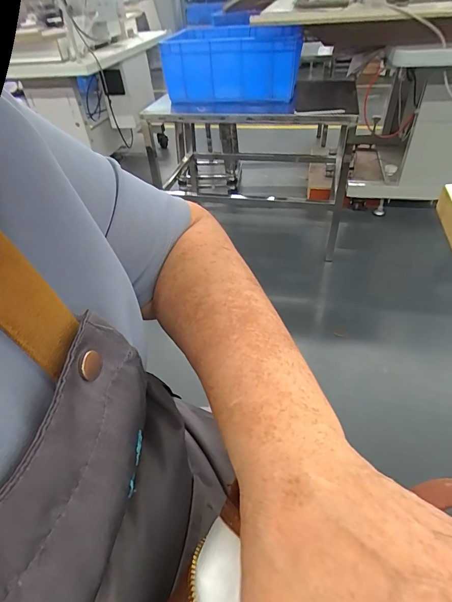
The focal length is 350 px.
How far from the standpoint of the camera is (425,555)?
0.380 ft

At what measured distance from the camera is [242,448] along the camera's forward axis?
0.159m

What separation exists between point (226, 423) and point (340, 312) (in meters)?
1.318

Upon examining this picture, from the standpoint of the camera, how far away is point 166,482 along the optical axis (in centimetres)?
24.2

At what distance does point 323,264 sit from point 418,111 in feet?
2.574

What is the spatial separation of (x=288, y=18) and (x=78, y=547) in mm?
1347

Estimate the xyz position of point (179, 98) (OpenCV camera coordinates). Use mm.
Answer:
(-172, -756, 1308)

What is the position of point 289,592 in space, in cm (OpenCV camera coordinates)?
(2.1, 9.6, 11.6)

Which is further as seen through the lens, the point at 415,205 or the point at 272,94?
the point at 415,205

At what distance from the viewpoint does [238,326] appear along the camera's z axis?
0.674ft

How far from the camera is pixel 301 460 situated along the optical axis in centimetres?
14.5

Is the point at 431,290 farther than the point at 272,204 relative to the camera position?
No

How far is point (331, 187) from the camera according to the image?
1938 millimetres

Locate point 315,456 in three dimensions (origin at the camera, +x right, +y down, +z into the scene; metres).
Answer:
(0.037, 0.065, 0.147)

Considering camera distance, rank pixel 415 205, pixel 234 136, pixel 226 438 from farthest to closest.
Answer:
pixel 234 136 > pixel 415 205 > pixel 226 438

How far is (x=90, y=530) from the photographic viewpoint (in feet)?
0.491

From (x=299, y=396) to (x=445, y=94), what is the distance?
1.662 metres

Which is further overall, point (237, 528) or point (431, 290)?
point (431, 290)

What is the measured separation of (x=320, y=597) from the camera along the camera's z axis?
11.2 cm

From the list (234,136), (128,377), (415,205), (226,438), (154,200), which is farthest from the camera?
(234,136)

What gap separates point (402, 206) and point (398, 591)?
200.3 cm

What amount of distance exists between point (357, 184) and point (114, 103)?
4.179 feet

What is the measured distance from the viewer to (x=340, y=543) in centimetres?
12.0
